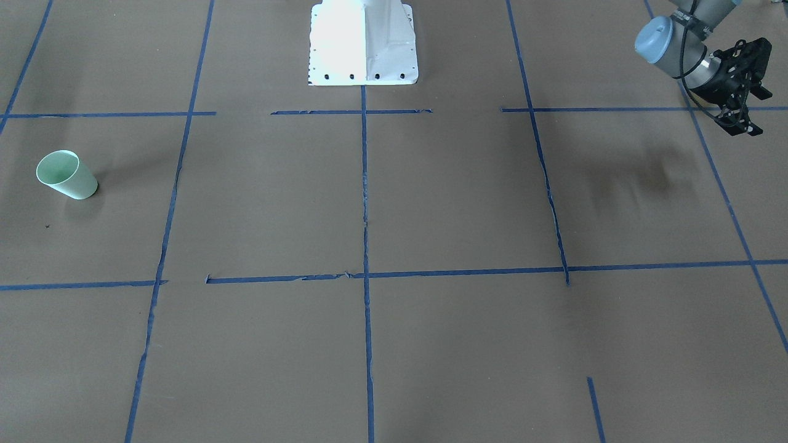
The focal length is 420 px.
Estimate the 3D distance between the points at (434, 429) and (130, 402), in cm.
52.3
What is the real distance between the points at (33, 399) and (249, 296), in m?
0.383
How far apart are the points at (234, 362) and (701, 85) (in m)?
1.030
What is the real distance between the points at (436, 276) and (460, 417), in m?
0.255
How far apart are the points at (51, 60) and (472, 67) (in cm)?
101.8
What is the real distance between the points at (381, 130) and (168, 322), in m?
0.588
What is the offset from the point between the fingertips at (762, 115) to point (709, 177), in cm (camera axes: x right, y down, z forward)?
-5.1, 12.1, 8.1
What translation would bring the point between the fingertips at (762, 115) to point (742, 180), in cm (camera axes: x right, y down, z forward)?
2.7, 12.7, 8.3
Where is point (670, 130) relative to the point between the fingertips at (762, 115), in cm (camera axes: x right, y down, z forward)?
-10.6, 0.1, 13.2
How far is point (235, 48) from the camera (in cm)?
106.3
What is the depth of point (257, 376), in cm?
75.0
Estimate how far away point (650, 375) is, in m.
0.781
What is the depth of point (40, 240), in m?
0.835
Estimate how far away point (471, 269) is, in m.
0.848
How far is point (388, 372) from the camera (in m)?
0.761
